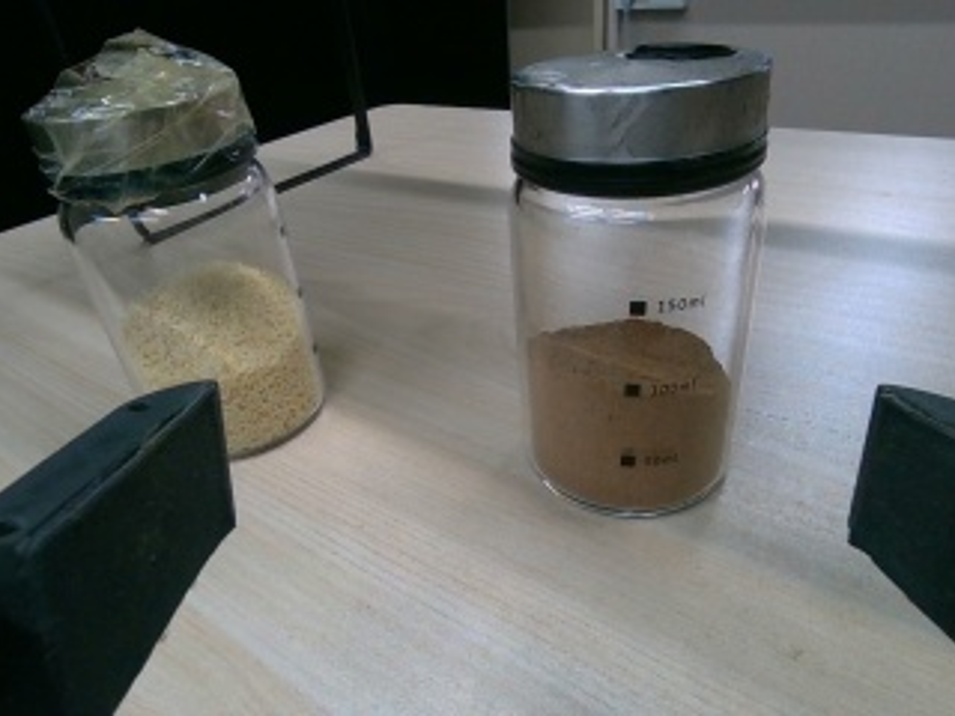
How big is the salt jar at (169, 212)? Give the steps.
Real size ≈ 12.2 cm
Opposite edges: (110, 39), (251, 452)
Size in the image = √((251 - 110)² + (452 - 39)²) = 436 px
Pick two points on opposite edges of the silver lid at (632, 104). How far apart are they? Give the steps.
Real size ≈ 5.0 cm
Opposite edges: (511, 104), (765, 104)
Size in the image = 765 - 511 = 254 px
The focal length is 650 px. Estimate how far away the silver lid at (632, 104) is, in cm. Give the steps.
Depth = focal length × real size / size in the image = 650 × 5.0 / 254 = 12.8 cm
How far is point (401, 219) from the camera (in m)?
0.38
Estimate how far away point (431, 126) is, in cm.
56.3
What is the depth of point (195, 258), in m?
0.17
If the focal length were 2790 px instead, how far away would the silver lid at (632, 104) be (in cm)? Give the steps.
Depth = focal length × real size / size in the image = 2790 × 5.0 / 254 = 54.9 cm
